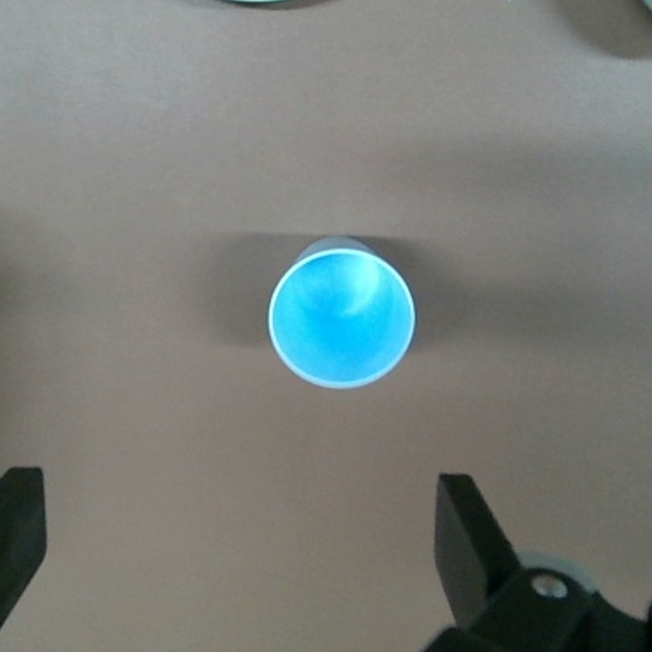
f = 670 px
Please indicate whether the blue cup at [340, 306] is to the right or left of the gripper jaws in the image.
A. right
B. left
A
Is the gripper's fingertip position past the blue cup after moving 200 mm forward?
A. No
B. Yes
A
